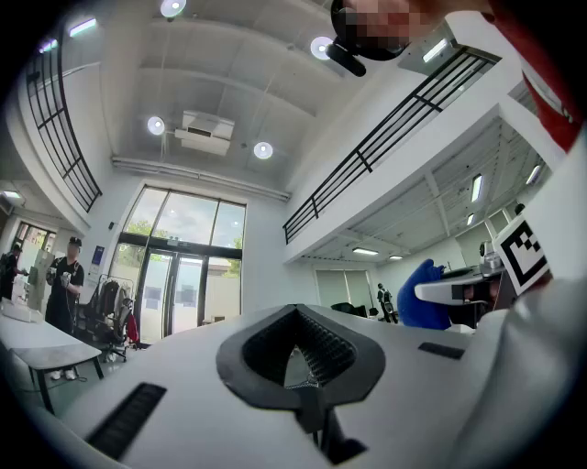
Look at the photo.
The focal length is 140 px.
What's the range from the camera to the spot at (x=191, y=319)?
2.50m
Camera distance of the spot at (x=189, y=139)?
2.80m
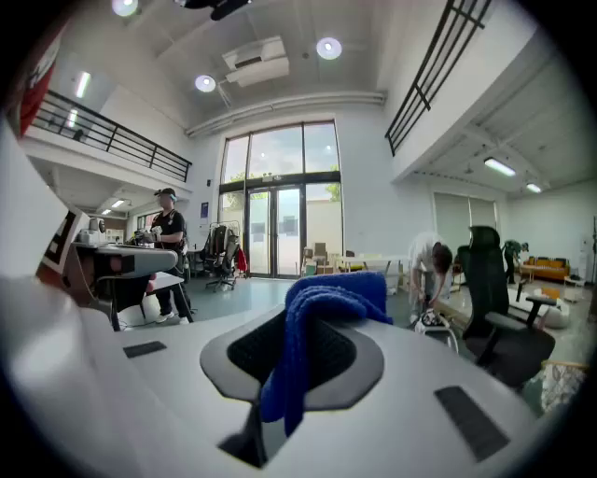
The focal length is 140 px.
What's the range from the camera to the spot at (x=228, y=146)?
3.89m
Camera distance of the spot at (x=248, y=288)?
2.82m
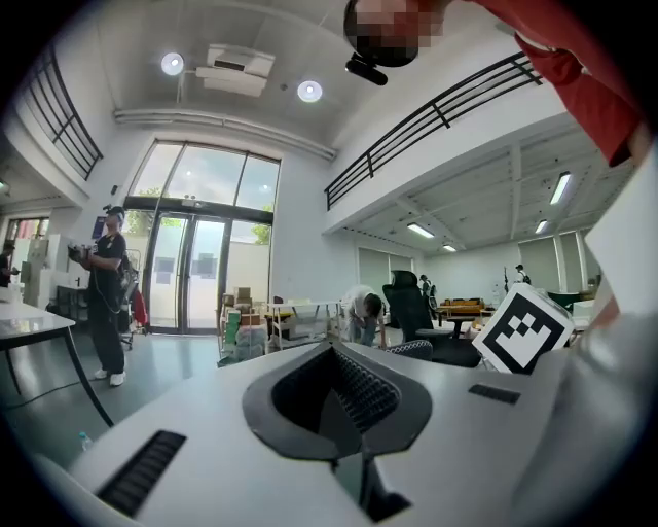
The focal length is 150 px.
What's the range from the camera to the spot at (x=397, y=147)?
2.19m
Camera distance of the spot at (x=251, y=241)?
3.17m
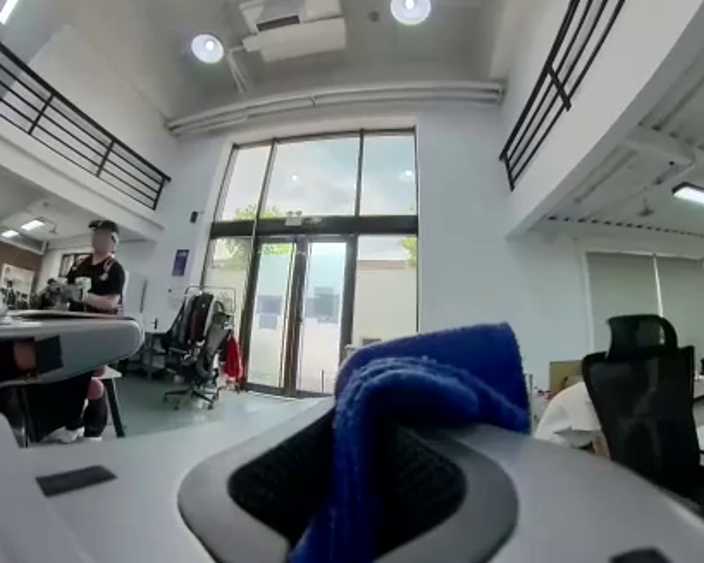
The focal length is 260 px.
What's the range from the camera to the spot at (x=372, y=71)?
3.80m
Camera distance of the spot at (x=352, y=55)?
3.69m
